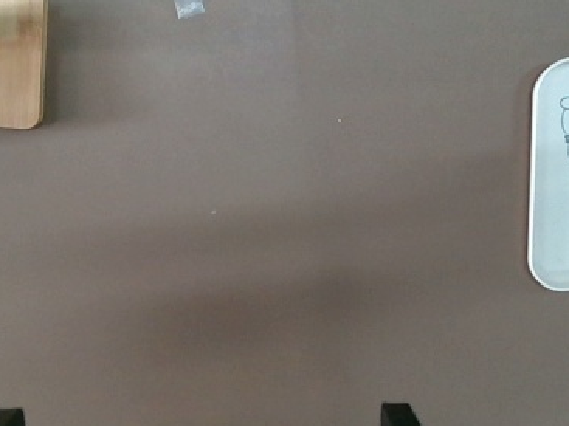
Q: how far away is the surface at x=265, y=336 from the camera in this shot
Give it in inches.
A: 23.1 in from the camera.
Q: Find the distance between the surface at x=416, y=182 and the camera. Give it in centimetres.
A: About 57.0 cm.
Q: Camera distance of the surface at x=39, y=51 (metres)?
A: The depth is 0.514 m.
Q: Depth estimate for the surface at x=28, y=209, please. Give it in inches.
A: It's 21.6 in away.
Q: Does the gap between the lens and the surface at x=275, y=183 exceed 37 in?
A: No.
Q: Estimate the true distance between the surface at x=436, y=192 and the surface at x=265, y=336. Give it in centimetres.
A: I get 21.3 cm.
